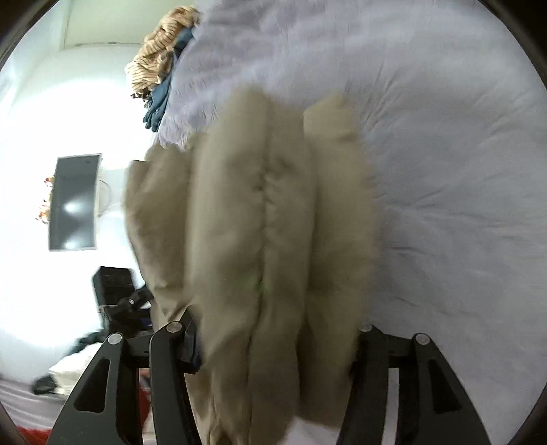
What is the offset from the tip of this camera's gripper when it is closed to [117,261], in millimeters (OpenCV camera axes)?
(-1066, 151, 1079)

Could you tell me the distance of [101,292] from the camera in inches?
8.00

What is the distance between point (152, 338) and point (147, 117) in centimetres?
96.0

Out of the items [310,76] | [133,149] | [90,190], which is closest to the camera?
[310,76]

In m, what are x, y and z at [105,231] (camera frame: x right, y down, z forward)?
(-1.172, -0.021, 1.186)

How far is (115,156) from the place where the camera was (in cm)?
129.6

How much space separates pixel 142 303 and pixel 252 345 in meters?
0.161

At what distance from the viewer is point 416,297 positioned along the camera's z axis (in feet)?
0.340

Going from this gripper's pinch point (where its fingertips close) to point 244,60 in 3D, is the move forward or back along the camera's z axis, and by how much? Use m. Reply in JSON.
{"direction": "forward", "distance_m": 0.094}

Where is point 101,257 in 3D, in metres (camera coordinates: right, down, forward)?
(-1.170, 0.159, 1.128)

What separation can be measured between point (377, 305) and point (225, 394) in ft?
0.356

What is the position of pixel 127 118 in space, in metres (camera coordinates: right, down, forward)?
(-1.270, -1.045, 1.375)

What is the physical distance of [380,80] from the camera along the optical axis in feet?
0.326

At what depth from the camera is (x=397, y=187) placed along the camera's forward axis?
110mm

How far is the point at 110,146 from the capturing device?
1273 millimetres

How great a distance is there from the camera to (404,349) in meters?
0.064

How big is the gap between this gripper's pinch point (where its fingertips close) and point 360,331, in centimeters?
6.6

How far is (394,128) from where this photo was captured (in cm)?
10.4

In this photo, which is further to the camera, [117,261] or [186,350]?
[117,261]

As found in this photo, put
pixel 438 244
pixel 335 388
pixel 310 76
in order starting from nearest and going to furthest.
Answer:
pixel 335 388, pixel 438 244, pixel 310 76

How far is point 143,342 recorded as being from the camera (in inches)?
2.92

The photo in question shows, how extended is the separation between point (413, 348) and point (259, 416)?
70 mm

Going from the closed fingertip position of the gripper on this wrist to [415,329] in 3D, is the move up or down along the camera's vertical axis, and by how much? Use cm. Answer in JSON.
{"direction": "down", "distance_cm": 2.5}

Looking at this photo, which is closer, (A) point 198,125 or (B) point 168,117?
(A) point 198,125

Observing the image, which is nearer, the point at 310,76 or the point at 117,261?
the point at 310,76

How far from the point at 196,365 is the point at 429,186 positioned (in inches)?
5.81

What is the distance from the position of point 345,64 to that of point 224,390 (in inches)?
8.32
